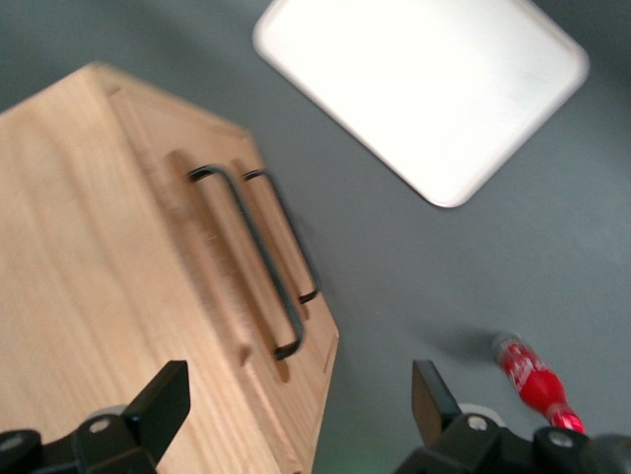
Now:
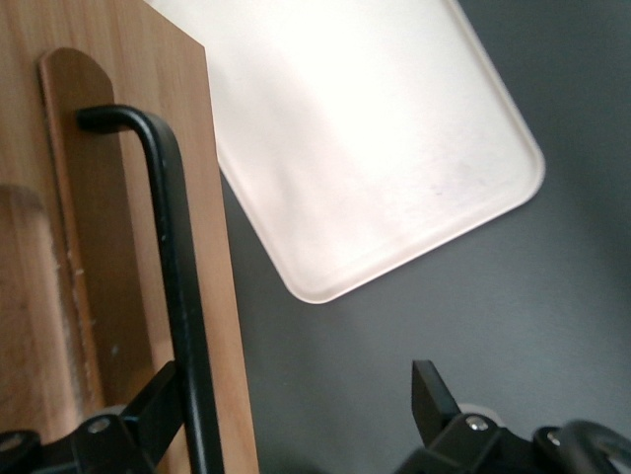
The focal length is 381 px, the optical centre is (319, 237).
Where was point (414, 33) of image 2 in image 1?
out of view
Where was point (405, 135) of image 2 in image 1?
[481, 67]
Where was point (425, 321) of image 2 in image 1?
[533, 189]
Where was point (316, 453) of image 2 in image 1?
[484, 318]
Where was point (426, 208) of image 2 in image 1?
[510, 111]
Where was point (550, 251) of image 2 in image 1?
[604, 110]
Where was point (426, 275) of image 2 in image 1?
[524, 157]
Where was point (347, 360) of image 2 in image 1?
[486, 239]
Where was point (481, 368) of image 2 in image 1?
[583, 207]
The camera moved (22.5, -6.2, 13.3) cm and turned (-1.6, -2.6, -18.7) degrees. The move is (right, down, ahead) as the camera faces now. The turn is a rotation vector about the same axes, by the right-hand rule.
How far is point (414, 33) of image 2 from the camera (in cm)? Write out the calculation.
In image 1: out of view, so can't triangulate
Depth by eye ≈ 35.0 cm
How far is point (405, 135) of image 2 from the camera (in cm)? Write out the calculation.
In image 1: (481, 67)
Lens distortion: small
With the camera's turn undone = (481, 67) rotated by (1.6, 2.6, 18.7) degrees = (553, 116)
Shift in x = 553 - 405 = 148 px
Pixels from centre = 553 - 319 = 234 px
Depth = (focal length × move right - pixels from centre × move ahead) / shift = (381 × 22.5 - 234 × 13.3) / 148 = (8572.5 - 3112.2) / 148 = 5460.3 / 148 = 36.9 cm
